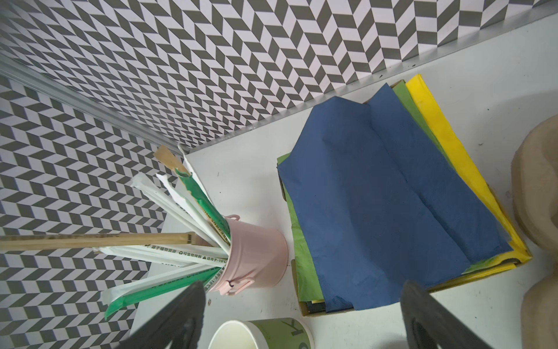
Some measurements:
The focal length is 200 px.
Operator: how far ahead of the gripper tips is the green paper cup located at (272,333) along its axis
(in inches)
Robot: 2.1 inches
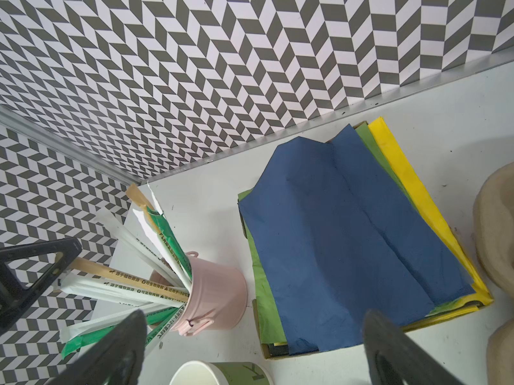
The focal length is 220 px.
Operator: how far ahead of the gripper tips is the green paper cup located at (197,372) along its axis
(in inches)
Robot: 2.5 inches
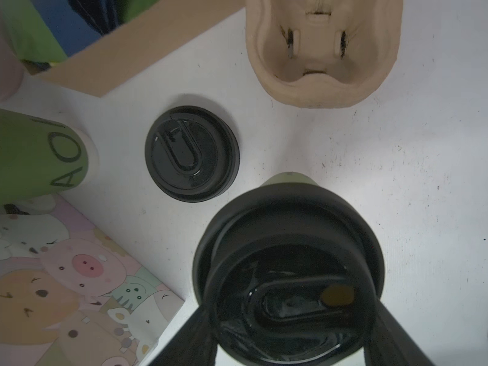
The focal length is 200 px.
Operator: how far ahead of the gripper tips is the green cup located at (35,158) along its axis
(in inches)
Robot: 3.8 inches
